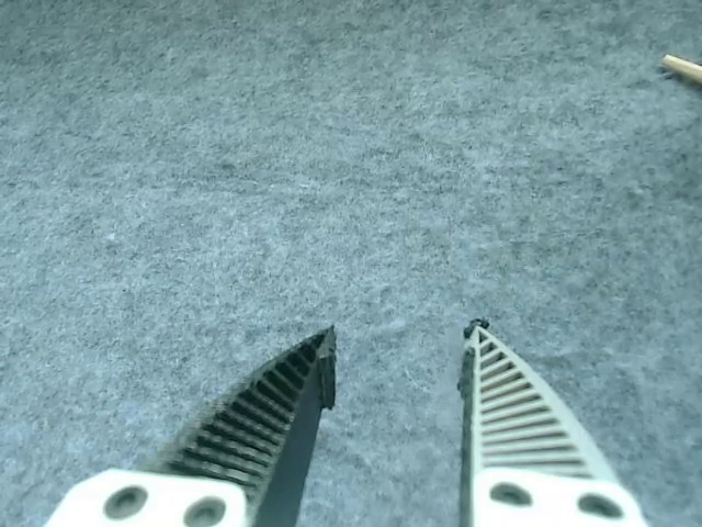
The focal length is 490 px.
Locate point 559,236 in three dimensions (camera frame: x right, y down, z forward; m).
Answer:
(0.073, -0.009, 0.173)

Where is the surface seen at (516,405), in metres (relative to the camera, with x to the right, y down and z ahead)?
(0.030, 0.026, 0.091)

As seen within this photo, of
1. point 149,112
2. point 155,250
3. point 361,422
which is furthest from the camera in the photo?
point 149,112

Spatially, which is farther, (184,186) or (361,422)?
(184,186)

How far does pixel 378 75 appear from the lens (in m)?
0.22

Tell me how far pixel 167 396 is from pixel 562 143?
0.17m

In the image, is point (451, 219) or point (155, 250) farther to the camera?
point (155, 250)

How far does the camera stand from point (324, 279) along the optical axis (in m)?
0.19

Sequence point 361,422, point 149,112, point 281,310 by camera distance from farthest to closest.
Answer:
point 149,112
point 281,310
point 361,422

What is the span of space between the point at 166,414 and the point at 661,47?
237 mm

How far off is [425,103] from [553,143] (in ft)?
0.18

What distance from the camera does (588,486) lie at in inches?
2.72

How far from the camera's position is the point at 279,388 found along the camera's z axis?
0.10 m

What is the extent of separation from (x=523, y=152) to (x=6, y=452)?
8.89 inches

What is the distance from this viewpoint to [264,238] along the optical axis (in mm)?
200

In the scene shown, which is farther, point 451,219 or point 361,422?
point 451,219

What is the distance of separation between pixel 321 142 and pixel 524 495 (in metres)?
0.17

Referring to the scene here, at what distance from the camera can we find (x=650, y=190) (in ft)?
0.57

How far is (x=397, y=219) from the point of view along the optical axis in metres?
0.19

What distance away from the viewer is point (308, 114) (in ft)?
0.73

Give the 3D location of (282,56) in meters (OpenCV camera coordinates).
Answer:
(-0.033, -0.101, 0.243)

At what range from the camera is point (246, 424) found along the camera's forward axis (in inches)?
3.46

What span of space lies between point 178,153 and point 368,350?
0.13 metres
